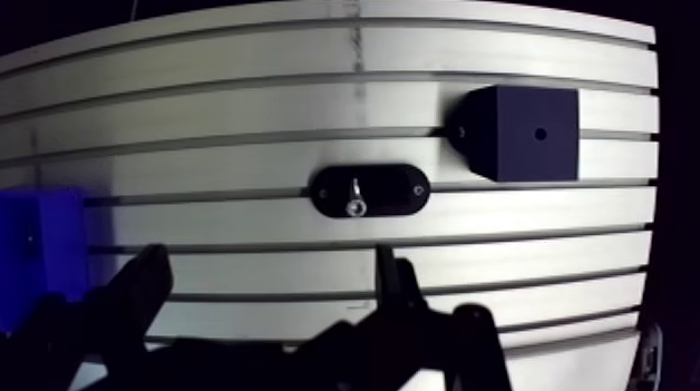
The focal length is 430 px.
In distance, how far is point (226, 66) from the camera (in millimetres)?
359

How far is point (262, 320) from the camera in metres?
0.399

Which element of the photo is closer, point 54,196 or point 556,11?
point 54,196

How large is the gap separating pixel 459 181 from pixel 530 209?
7.9 centimetres

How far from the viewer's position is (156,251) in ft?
0.507

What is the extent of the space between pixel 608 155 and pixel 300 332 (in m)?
0.361

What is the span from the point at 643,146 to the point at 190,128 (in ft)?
1.517

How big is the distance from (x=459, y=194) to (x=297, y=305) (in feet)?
0.609

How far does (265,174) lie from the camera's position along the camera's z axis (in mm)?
377

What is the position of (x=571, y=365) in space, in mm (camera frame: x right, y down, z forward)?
(251, 191, 408)

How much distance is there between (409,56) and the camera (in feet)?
1.190

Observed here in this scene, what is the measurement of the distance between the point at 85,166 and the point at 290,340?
0.273 m

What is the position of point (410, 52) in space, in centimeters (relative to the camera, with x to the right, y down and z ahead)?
(5.4, -12.7, 36.2)

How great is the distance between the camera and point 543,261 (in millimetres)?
397

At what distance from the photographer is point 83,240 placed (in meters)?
0.375

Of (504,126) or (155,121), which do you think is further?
(155,121)

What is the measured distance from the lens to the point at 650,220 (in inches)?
15.46

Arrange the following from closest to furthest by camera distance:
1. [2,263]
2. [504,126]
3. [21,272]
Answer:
1. [504,126]
2. [2,263]
3. [21,272]

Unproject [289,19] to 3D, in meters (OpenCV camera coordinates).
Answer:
(-0.054, -0.157, 0.355)

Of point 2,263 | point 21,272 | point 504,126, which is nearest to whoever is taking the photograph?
point 504,126

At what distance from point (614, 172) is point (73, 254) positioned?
556 millimetres

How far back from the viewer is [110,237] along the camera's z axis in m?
0.383

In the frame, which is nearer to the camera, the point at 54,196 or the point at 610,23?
the point at 54,196
